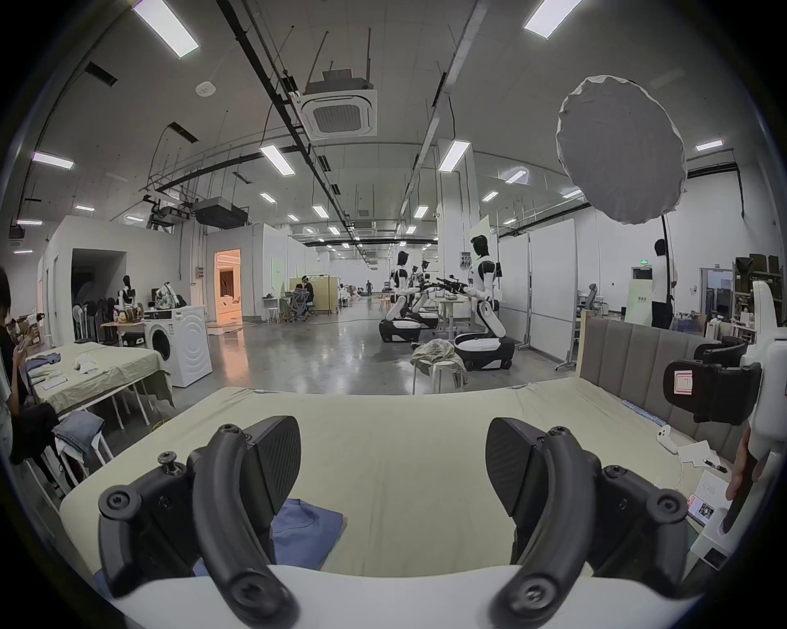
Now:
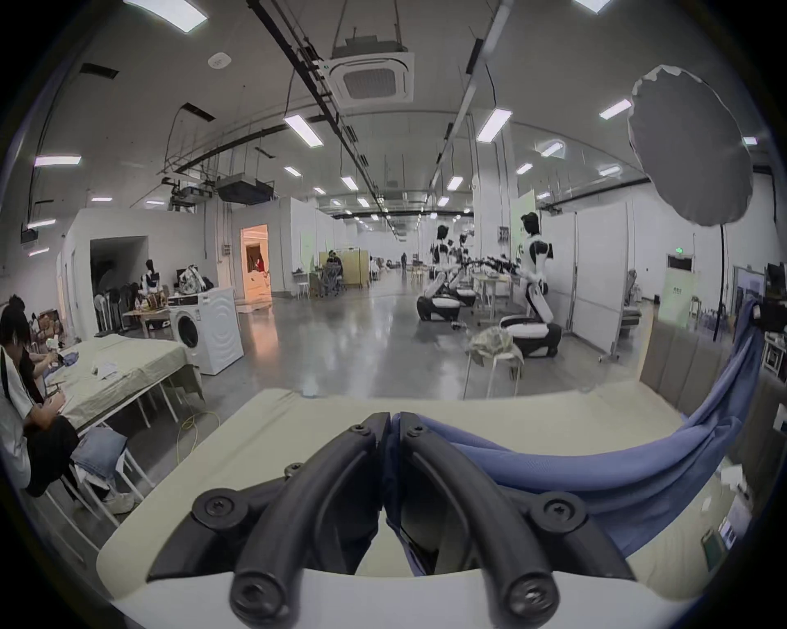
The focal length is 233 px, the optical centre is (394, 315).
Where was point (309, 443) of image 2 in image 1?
[250, 422]
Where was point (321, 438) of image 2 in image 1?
[260, 419]
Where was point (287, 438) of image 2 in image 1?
[233, 418]
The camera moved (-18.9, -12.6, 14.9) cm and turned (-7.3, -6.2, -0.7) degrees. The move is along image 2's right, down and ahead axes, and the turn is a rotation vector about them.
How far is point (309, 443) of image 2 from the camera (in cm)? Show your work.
Match in image 1: (250, 422)
Lens distortion: too large to triangulate
Depth ≈ 67.3 cm
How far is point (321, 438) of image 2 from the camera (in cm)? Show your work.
Match in image 1: (260, 419)
Lens distortion: too large to triangulate
Depth ≈ 70.8 cm
